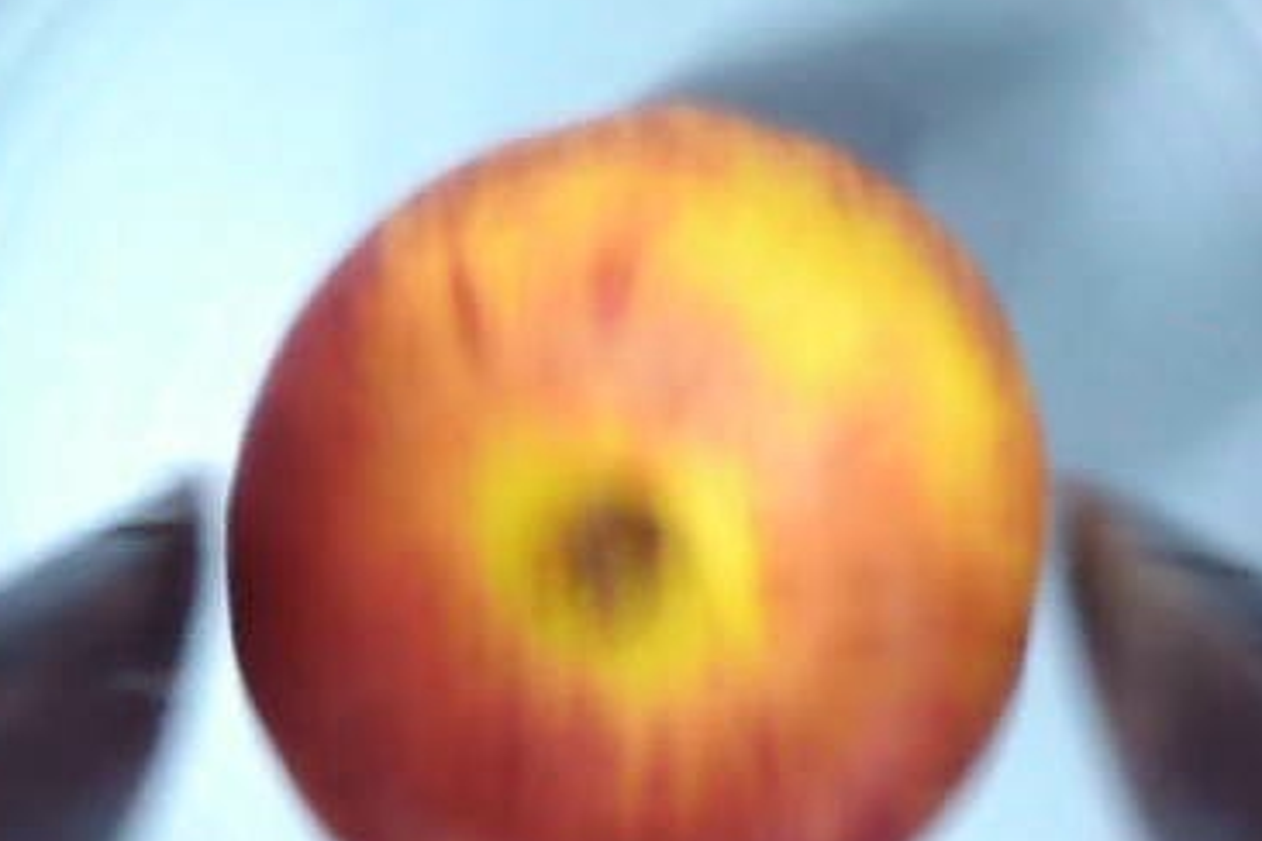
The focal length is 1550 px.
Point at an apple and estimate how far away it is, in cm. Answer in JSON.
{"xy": [639, 487], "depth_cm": 10.3}
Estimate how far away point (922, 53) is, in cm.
17.2
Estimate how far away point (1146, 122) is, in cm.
16.8
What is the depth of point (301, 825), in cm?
17.9
